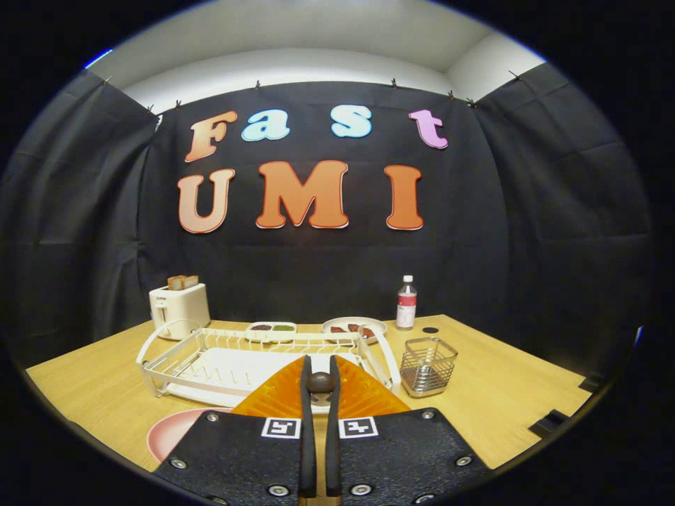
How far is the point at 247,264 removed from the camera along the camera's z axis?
843mm

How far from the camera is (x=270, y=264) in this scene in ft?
2.791

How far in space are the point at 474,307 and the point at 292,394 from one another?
106.0 centimetres

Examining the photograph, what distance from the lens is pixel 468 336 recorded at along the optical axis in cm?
57.2

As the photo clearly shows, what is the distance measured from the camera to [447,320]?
2.542ft

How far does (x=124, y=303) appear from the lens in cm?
66.7

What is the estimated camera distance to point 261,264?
848mm

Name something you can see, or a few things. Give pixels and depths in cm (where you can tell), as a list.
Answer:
- white dish rack (193, 360): 38.7 cm
- dark cap (430, 329): 68.8 cm
- dark brown spoon (320, 382): 10.2 cm
- wire basket (428, 365)
- wooden table (509, 393)
- bottle (406, 303): 68.8 cm

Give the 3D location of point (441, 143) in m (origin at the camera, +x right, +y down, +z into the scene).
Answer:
(0.527, -0.626, 0.938)

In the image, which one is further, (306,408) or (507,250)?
(507,250)

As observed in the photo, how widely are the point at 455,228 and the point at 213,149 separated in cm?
116.8

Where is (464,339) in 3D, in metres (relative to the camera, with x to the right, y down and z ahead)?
(0.383, 0.283, 0.562)

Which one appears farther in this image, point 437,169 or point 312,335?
point 437,169

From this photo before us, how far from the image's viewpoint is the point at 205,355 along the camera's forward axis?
0.412 m

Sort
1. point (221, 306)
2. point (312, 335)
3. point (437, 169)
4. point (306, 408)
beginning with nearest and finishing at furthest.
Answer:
point (306, 408) → point (312, 335) → point (221, 306) → point (437, 169)

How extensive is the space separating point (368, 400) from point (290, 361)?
1.365 ft

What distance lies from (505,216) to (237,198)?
1.230m

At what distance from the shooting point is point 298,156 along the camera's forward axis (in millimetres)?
879
